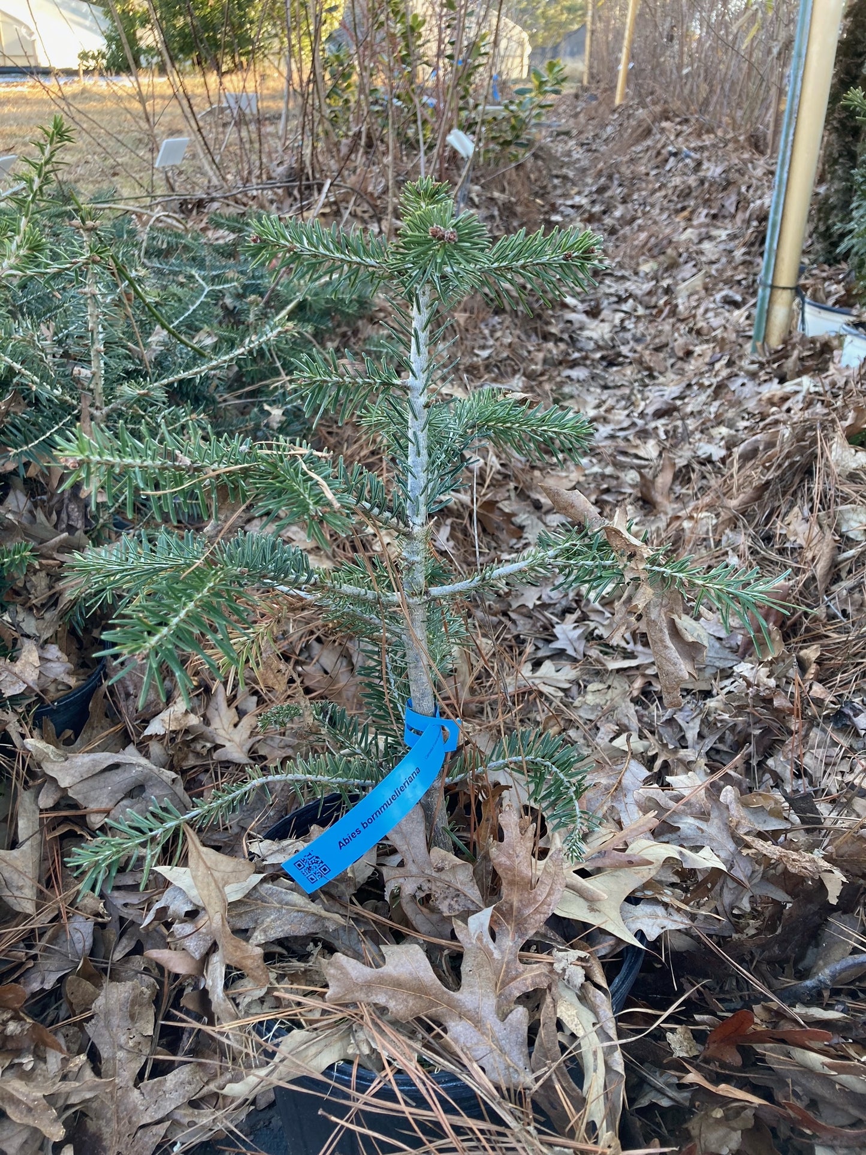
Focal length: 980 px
the dried oak leaf located at (480, 970) distance from lens:
54.2 cm.
depth diff the spot at (416, 919) - the small fir sapling located at (351, 497):
8.6 cm.
Distance (the dried oak leaf located at (480, 970), the silvery-grey trunk located at (417, 551)):
23.5 cm.
camera-to-silvery-grey trunk located at (417, 551) distance:
55.4 cm.
the spot at (35, 593) z distance from camera:
81.2 cm.
the spot at (466, 896) → the small fir sapling located at (351, 497) length:
25.3 cm.
the spot at (466, 896) z-depth:
58.7 cm.
